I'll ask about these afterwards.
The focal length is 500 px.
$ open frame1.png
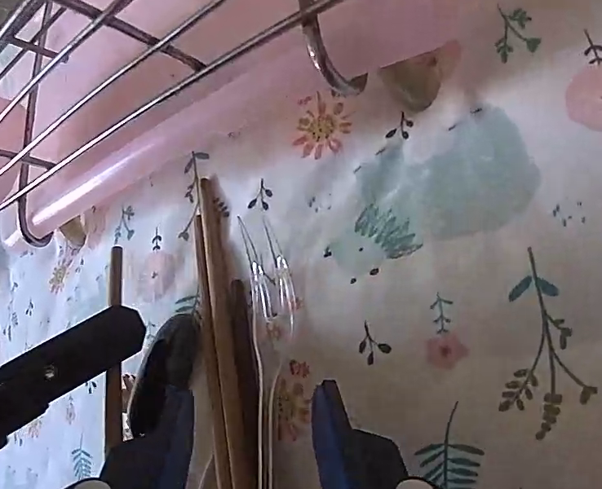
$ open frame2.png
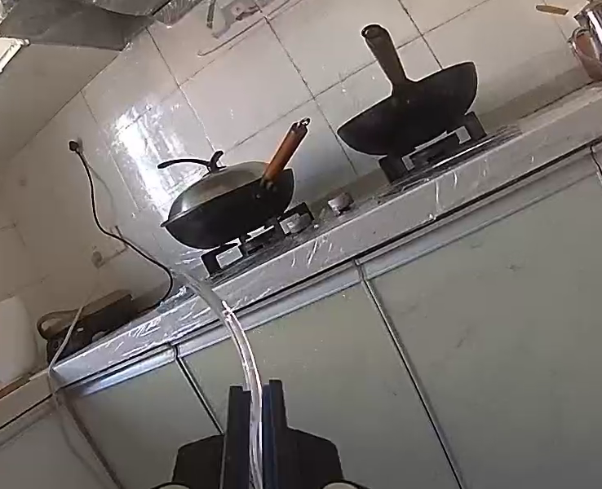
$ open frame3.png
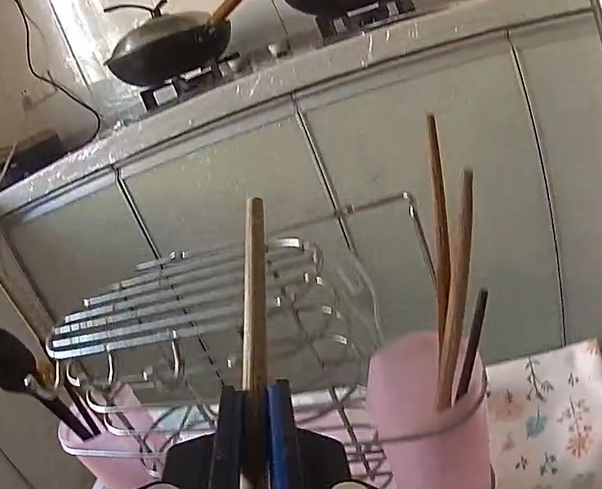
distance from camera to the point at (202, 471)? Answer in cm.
8.5
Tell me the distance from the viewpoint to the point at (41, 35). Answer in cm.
140.9
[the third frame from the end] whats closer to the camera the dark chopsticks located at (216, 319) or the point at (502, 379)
point at (502, 379)
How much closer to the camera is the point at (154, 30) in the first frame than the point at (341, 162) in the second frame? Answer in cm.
113.8
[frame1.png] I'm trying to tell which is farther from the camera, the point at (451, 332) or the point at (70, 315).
point at (70, 315)
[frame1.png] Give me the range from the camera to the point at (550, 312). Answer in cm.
11.0
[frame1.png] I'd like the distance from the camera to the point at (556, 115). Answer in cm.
11.8
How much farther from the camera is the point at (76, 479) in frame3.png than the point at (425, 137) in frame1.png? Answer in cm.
94.2
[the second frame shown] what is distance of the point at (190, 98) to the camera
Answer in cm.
140.2
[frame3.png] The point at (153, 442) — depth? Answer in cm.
30.1
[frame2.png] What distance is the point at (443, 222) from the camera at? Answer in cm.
70.3
